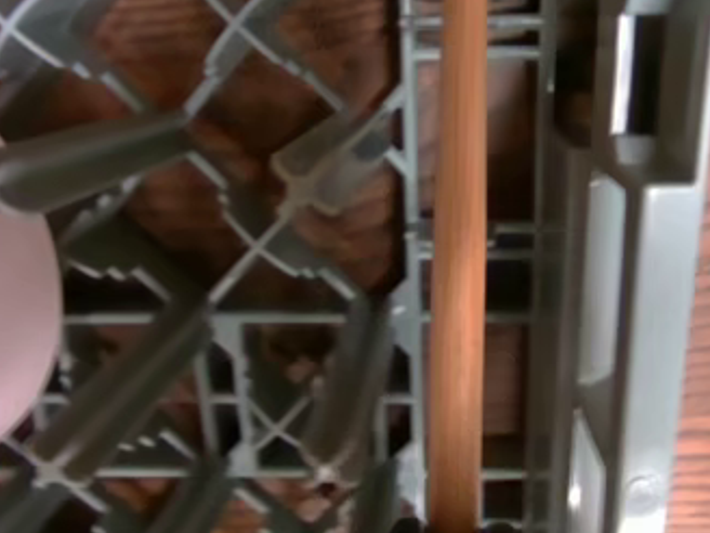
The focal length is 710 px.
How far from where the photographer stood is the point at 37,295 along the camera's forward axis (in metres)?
0.169

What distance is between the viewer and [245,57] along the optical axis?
20.1 cm

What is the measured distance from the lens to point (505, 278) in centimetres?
20.2

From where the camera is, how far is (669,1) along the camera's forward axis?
10.5 centimetres

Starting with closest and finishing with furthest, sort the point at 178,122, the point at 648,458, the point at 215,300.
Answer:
the point at 648,458 < the point at 178,122 < the point at 215,300

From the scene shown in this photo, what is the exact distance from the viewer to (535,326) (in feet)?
0.646

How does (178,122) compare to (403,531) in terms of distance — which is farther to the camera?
(178,122)

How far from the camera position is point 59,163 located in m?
0.137

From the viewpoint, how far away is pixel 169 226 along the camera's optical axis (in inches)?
8.60

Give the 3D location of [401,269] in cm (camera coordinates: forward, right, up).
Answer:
(20.8, 1.4, -0.1)

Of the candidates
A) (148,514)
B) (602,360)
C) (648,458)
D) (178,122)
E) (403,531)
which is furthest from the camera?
(148,514)

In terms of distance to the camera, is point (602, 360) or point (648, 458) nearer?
point (648, 458)

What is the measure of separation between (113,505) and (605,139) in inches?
7.73

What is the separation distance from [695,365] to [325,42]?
14.9 centimetres

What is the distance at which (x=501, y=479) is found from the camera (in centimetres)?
22.0

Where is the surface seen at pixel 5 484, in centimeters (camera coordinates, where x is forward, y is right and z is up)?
(21.9, -10.2, -6.4)

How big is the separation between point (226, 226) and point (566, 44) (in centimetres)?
10.9

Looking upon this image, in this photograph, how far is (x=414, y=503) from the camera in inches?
8.38

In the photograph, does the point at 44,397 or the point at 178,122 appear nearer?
the point at 178,122

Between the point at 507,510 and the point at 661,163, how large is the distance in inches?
5.89

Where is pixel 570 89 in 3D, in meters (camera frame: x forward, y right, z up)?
(0.165, 0.052, 0.042)

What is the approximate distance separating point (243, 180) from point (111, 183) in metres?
0.057

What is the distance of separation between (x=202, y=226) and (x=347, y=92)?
0.059 meters
